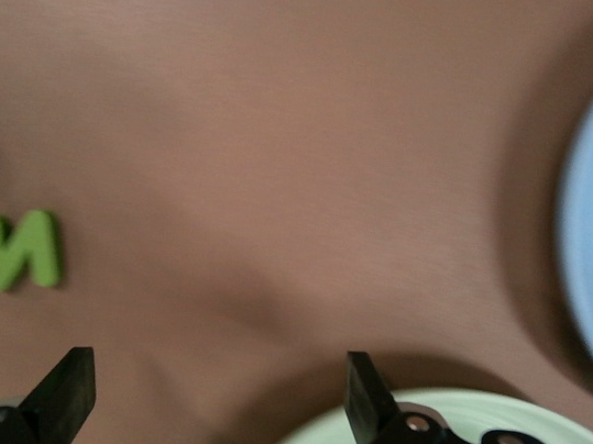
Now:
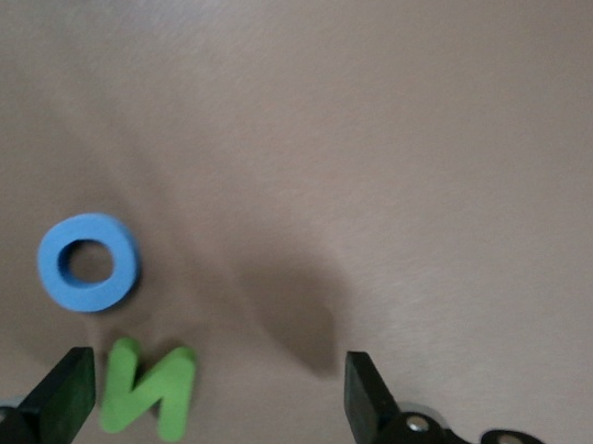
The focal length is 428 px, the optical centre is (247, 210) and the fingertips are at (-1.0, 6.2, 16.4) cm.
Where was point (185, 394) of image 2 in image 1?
[49, 241]
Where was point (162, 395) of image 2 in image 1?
[28, 247]
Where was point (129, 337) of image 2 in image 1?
out of view
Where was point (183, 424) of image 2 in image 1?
[54, 268]
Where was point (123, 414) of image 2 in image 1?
out of view
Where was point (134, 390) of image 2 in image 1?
[6, 250]
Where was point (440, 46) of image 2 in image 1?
out of view
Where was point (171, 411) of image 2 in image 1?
[40, 259]
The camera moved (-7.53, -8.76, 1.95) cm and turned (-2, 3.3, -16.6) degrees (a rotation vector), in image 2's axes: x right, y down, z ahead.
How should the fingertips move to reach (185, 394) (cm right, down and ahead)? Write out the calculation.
Match in image 1: (49, 241)
Lens distortion: small
With the camera's turn undone = (49, 241) rotated by (2, -3.3, 16.6) degrees = (20, 164)
Shift in y = 164 − 394 = -230 px
Pixels from centre = 164 − 210 = -46 px
Depth = (focal length × move down − pixels from centre × move ahead) / shift = (428 × (-8.76) − (-46) × 1.95) / (-230) = (-3749.28 − (-89.7)) / (-230) = -3659.58 / (-230) = 15.9 cm
Right of the camera = (x − centre x) × depth / focal length = (185 − 247) × 15.9 / 428 = -2.3 cm
Down from the camera = (y − centre y) × depth / focal length = (394 − 210) × 15.9 / 428 = 6.8 cm
Offset = (right, down, depth) − fingertips = (-2.3, 6.8, 15.9) − (-1.0, 6.2, 16.4) = (-1.3, 0.6, -0.5) cm
Between the fingers? yes
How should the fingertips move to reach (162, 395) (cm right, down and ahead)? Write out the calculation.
Match in image 1: (28, 247)
Lens distortion: small
With the camera's turn undone = (28, 247) rotated by (2, -3.3, 16.6) degrees = (-3, 163)
Shift in y = 163 − 395 = -232 px
Pixels from centre = 163 − 210 = -47 px
Depth = (focal length × move down − pixels from centre × move ahead) / shift = (428 × (-8.76) − (-47) × 1.95) / (-232) = (-3749.28 − (-91.65)) / (-232) = -3657.63 / (-232) = 15.8 cm
Right of the camera = (x − centre x) × depth / focal length = (162 − 247) × 15.8 / 428 = -3.1 cm
Down from the camera = (y − centre y) × depth / focal length = (395 − 210) × 15.8 / 428 = 6.8 cm
Offset = (right, down, depth) − fingertips = (-3.1, 6.8, 15.8) − (-1.0, 6.2, 16.4) = (-2.1, 0.6, -0.6) cm
Between the fingers? maybe
